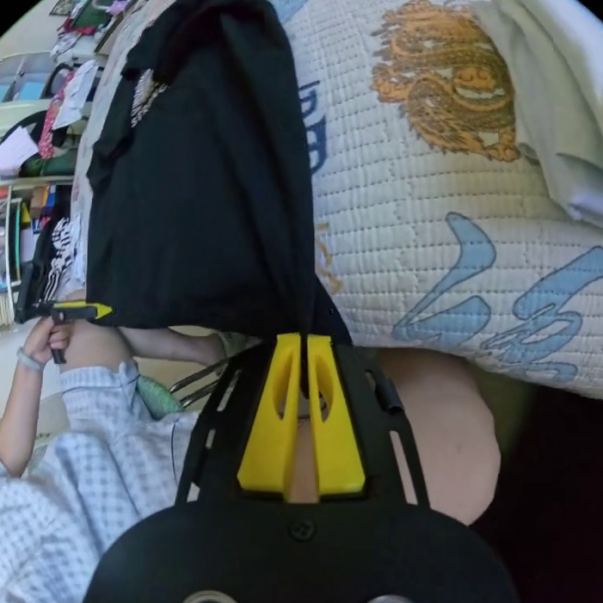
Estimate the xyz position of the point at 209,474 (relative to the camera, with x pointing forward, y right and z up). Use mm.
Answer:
(53, -26, -46)

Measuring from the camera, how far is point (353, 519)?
0.038m

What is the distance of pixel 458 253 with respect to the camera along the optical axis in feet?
0.387

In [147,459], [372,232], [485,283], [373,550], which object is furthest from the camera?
[147,459]

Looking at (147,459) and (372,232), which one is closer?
(372,232)

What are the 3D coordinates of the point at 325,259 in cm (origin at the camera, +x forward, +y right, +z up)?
(16.4, 1.6, 2.9)

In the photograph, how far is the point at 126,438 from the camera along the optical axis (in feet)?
0.798

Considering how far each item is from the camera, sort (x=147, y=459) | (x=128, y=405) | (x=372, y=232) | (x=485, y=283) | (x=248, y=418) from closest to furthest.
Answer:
(x=248, y=418)
(x=485, y=283)
(x=372, y=232)
(x=147, y=459)
(x=128, y=405)

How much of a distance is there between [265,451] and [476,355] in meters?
0.150

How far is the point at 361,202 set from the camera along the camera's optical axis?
0.144m

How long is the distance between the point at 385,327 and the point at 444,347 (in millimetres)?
43

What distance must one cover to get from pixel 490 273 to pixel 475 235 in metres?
0.023

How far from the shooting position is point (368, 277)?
15.1 cm

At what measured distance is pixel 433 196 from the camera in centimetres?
12.1

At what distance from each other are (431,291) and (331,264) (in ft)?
0.218

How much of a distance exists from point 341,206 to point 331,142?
0.047m

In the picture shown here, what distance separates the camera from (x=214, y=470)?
0.054 meters

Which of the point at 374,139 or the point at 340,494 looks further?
the point at 374,139

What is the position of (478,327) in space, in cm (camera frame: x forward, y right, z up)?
(12.1, 10.5, -1.1)

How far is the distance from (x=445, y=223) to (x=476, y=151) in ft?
0.162

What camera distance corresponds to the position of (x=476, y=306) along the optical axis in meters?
0.118

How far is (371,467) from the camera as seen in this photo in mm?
54

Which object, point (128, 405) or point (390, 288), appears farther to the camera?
point (128, 405)
